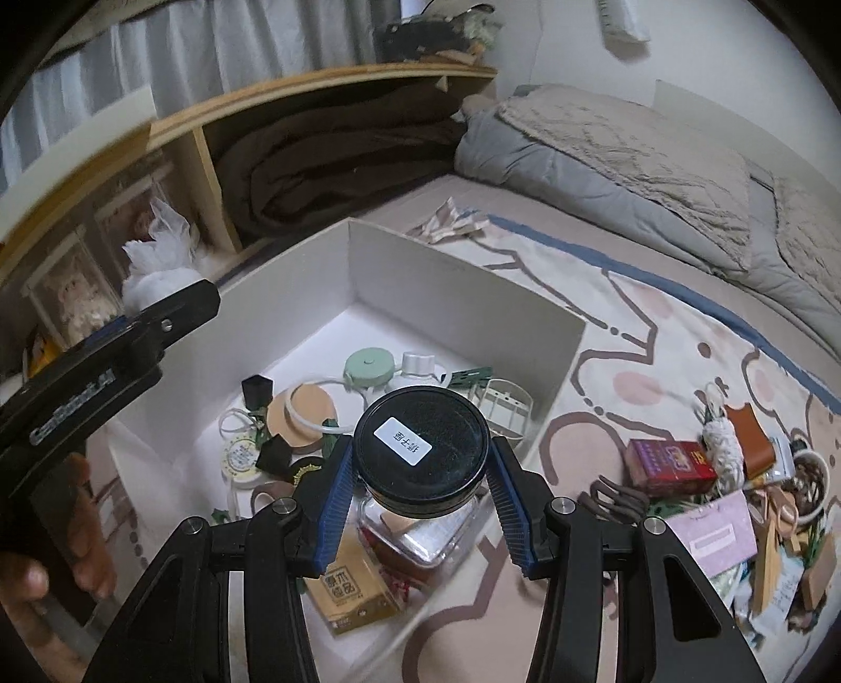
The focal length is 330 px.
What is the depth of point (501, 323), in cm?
28.3
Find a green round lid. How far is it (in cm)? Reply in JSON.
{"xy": [369, 365], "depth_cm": 31.3}
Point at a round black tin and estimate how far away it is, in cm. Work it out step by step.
Location: (421, 452)
Endpoints: (354, 452), (487, 452)
Apparent size = 487 − 354 = 133 px
Actual size ≈ 4.6 cm
Distance = focal length × actual size ÷ apparent size = 330 × 4.6 ÷ 133 = 11.4 cm
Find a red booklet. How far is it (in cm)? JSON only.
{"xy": [670, 465], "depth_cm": 20.7}
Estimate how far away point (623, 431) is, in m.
0.274
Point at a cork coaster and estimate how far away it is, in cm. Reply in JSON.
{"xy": [306, 412], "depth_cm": 27.6}
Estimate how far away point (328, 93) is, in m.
0.474
